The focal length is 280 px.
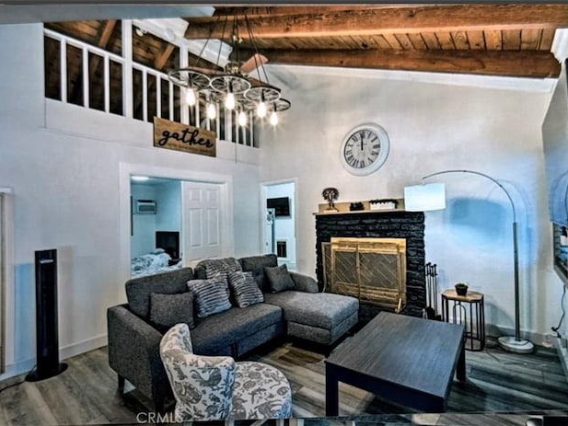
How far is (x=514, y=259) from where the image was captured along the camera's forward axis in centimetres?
288

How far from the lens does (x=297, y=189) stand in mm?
4659

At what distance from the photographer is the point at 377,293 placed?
3.68 metres

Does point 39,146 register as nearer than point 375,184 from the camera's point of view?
Yes

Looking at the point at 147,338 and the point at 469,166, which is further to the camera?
the point at 469,166

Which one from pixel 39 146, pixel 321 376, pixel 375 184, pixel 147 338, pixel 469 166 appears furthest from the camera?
pixel 375 184

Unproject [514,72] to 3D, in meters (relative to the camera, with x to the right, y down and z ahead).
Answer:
(2.29, -1.40, 2.78)

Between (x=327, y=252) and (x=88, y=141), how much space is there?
330cm

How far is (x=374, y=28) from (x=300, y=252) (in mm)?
3157

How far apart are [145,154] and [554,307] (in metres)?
4.77

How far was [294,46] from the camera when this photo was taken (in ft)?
12.7

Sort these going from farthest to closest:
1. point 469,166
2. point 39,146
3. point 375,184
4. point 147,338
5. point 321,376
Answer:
point 375,184 > point 469,166 > point 39,146 > point 321,376 > point 147,338

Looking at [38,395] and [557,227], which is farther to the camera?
[557,227]

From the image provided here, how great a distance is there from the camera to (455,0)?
712 mm

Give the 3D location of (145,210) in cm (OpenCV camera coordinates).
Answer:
(-275, -5, 560)

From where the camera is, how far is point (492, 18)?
1.81m

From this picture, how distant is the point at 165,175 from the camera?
12.4 feet

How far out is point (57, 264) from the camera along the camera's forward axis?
2.74 metres

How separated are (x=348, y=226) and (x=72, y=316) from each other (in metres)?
3.39

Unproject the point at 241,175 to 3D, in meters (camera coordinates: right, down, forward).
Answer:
(-0.74, -0.66, 4.89)

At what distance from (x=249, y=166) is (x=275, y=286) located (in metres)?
2.46

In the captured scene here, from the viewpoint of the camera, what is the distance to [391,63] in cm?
344

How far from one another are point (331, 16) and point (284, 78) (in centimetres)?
189
